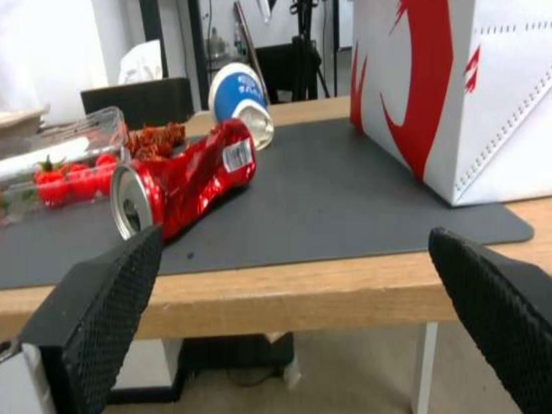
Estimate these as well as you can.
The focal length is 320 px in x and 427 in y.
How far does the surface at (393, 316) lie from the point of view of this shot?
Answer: 0.19 m
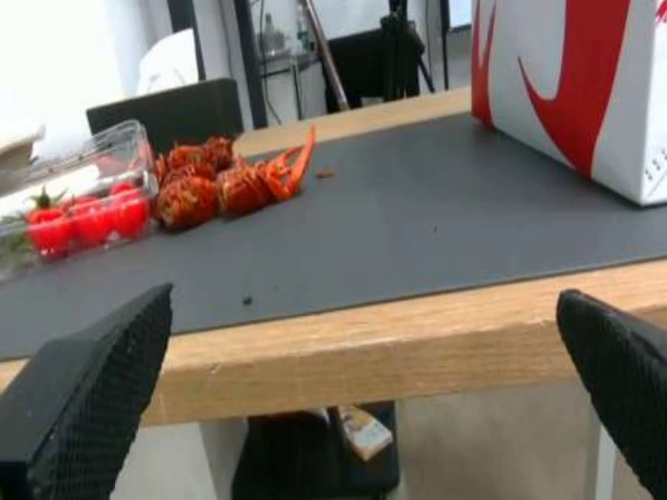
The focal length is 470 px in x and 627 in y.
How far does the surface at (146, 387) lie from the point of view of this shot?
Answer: 0.10 m
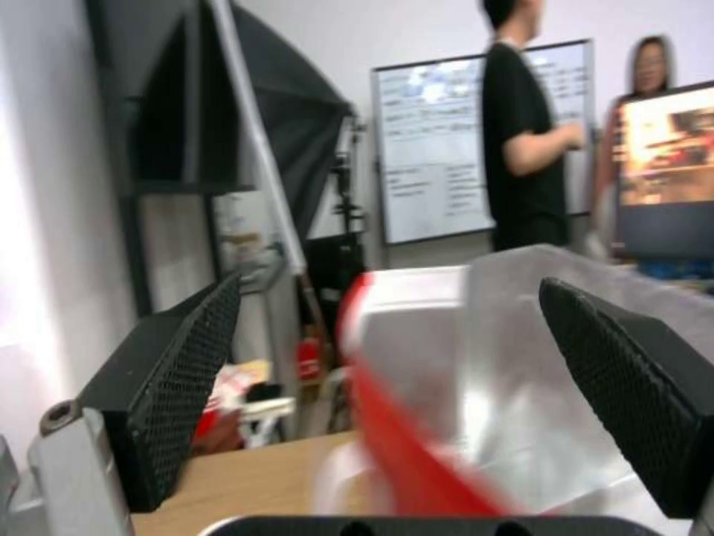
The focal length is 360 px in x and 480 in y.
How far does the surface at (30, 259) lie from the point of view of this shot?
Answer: 0.69 m
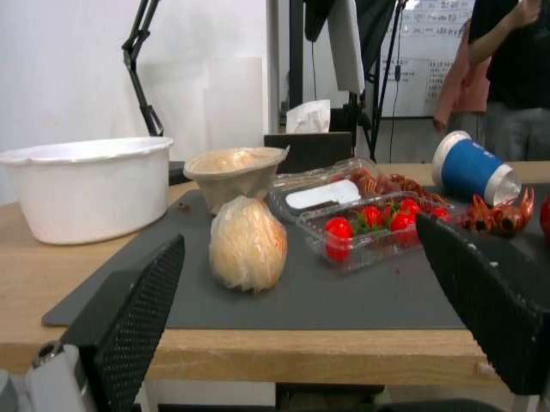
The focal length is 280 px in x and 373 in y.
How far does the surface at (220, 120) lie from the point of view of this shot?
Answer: 0.78 m
